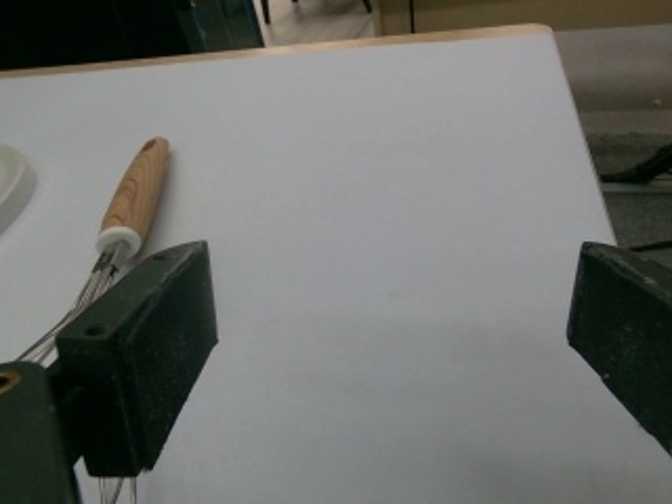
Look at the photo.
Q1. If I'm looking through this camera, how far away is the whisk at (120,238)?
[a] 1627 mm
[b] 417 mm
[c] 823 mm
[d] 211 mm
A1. [d]

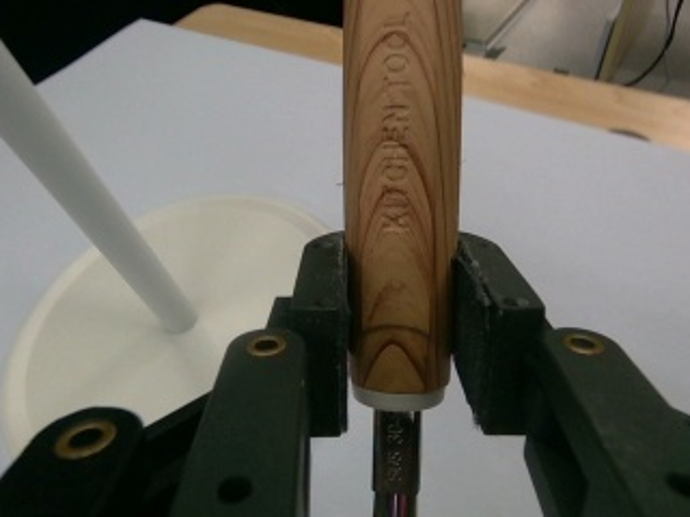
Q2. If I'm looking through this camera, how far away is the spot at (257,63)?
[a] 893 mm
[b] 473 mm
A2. [b]

